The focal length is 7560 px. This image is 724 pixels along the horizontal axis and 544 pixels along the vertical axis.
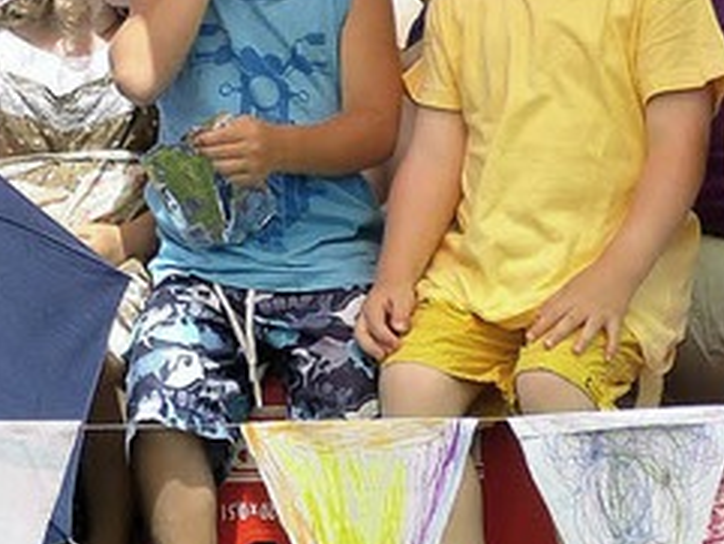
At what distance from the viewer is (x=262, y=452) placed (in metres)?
11.3

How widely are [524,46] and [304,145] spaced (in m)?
0.49

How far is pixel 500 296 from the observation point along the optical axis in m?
13.3

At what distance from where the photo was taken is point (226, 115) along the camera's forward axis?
1396cm

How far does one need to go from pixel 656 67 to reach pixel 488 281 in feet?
1.58

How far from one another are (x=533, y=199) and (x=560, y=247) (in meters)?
0.14

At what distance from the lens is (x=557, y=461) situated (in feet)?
37.0

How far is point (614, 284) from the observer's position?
42.9ft

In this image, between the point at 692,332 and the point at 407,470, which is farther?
the point at 692,332

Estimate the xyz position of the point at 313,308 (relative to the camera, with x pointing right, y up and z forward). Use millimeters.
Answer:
(-88, -66, 13776)

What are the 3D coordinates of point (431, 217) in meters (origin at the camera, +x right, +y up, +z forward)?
(0.12, 0.10, 13.64)

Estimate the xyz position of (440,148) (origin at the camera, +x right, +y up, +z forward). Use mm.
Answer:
(142, 224, 13733)

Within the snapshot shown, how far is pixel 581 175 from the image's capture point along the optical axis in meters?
13.4

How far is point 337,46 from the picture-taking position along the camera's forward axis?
14056mm

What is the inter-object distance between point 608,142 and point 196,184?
32.8 inches

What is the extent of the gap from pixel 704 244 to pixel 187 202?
1.00 meters

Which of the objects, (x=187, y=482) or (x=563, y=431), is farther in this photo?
(x=187, y=482)

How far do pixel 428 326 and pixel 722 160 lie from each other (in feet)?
3.40

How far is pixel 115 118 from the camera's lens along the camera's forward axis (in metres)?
14.6

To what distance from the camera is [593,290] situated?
42.9ft
